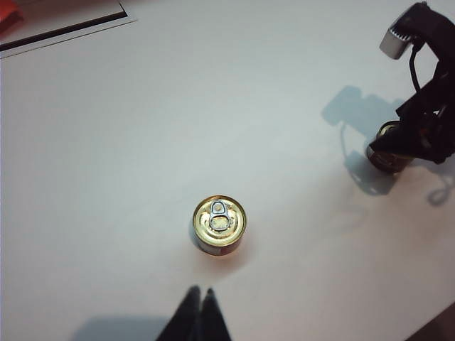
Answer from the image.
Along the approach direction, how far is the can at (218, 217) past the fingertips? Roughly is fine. 17 cm
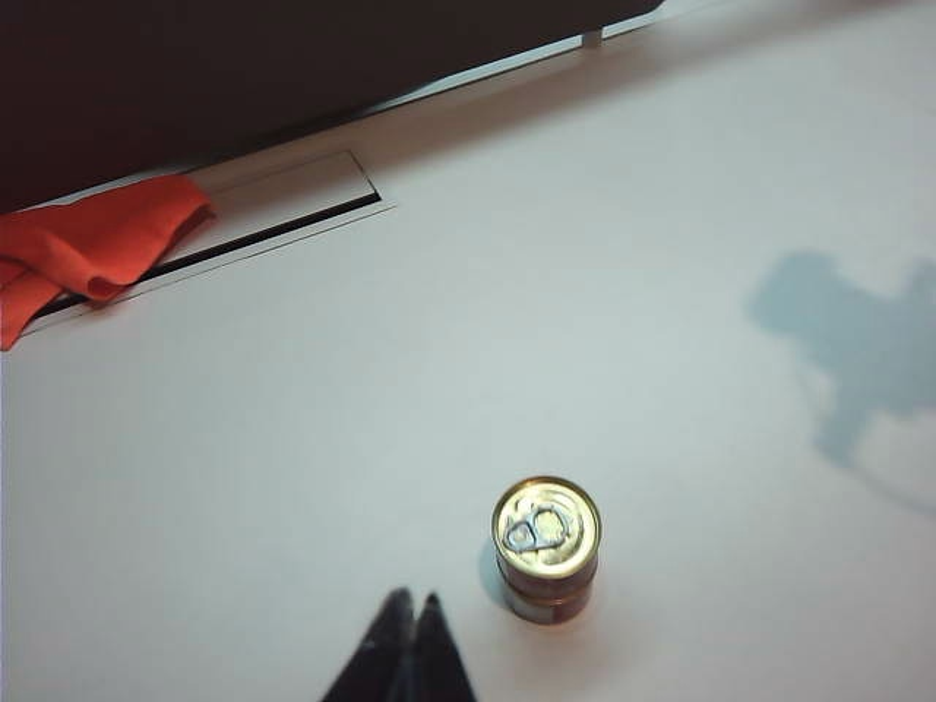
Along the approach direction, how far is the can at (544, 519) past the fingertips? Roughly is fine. 19 cm
